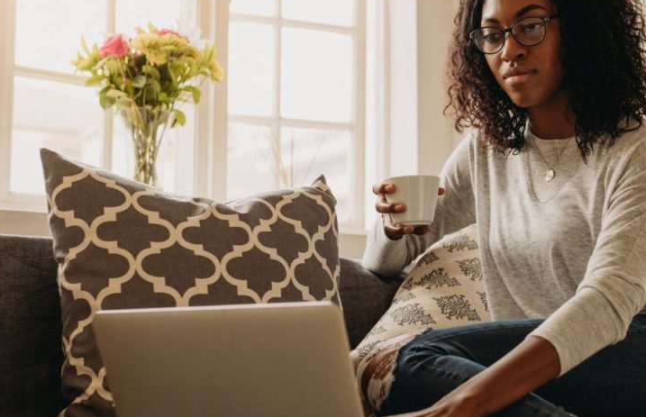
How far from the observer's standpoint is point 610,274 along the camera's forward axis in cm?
129

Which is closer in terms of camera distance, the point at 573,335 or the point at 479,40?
the point at 573,335

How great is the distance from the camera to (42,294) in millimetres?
1541

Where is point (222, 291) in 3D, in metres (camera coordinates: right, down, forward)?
(-0.16, 0.14, 1.50)

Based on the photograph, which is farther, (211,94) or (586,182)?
(211,94)

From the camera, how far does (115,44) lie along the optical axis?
2.33m

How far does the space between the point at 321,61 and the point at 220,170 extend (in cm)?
58

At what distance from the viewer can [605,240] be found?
1.36m

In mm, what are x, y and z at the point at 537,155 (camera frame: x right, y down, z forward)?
(394, -98, 1645)

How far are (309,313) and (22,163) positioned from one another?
1873 millimetres

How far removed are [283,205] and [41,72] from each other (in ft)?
4.02

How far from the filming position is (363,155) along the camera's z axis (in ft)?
10.2

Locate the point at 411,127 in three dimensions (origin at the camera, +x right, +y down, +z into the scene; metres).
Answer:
(0.30, -0.27, 3.05)

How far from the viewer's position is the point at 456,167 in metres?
1.83

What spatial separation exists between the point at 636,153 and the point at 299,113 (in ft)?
5.63

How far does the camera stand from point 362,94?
312 cm

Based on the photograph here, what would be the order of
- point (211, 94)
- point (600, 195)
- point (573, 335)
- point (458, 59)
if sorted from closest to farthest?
point (573, 335)
point (600, 195)
point (458, 59)
point (211, 94)

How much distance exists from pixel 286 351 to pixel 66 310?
665 millimetres

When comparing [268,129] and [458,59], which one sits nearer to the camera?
[458,59]

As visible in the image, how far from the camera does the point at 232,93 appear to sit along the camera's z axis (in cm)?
294

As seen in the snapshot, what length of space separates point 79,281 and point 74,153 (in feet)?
4.24

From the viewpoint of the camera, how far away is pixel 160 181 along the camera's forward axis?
8.63 feet

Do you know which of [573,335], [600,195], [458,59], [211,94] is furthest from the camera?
[211,94]
